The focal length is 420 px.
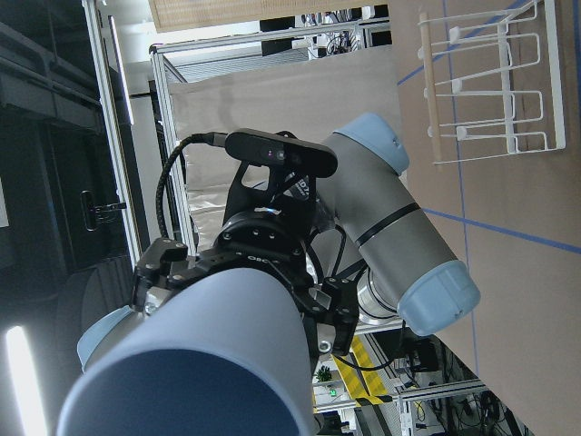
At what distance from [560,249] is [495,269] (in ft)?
0.750

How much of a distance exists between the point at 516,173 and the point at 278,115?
1.253 m

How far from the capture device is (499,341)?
3.009 ft

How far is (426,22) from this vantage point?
653 millimetres

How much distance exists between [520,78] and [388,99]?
1209 millimetres

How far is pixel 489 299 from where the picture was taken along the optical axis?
3.075 feet

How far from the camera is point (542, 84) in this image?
2.165 ft

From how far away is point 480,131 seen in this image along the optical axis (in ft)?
2.877

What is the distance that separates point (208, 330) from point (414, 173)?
4.176 ft

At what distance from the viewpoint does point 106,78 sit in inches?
48.59

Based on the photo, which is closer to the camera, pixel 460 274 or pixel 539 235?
pixel 460 274

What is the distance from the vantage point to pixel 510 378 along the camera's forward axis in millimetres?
895

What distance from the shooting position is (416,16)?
112.3 cm

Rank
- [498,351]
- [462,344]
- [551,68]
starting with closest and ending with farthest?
1. [551,68]
2. [498,351]
3. [462,344]

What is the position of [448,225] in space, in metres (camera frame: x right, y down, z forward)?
(0.417, 0.024, 1.111)

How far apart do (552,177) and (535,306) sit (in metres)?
0.250

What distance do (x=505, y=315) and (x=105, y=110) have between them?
1.168m

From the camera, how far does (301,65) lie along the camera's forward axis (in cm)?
187.5

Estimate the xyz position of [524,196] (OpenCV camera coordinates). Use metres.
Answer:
(0.421, -0.036, 0.754)

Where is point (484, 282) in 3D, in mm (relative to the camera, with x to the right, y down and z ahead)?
(439, 149, 950)

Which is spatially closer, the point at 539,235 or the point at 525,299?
the point at 539,235

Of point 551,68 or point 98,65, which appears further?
point 98,65

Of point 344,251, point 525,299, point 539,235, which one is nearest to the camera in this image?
point 344,251
